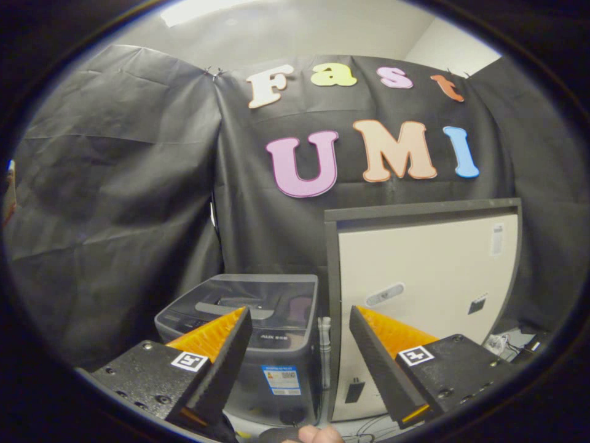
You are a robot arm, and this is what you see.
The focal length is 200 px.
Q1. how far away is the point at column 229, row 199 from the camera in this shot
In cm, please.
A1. About 78.4 cm

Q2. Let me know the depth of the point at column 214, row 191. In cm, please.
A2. About 78.3 cm

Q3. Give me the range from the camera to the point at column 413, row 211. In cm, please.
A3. About 20.7 cm

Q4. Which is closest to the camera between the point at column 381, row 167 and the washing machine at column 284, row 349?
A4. The washing machine at column 284, row 349

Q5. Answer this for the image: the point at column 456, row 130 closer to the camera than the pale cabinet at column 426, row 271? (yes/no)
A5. No

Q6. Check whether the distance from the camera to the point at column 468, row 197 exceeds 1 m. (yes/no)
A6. No

